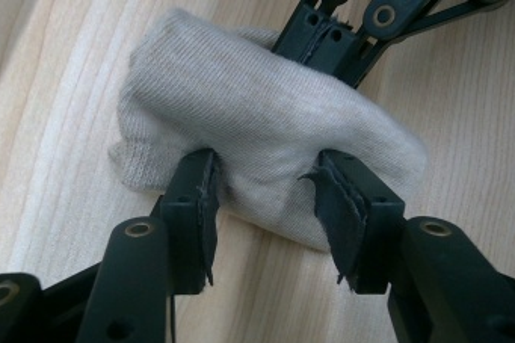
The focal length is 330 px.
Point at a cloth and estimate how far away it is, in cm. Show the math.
Pixel: (215, 94)
Edges: (124, 85), (419, 181)
Apparent size = sqrt((419 - 124)^2 + (181 - 85)^2) = 310 px
Actual size ≈ 8.3 cm
Depth = focal length * actual size / apparent size = 330 * 8.3 / 310 = 8.8 cm
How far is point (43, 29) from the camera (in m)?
0.140
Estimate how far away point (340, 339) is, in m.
0.114
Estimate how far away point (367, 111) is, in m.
0.081
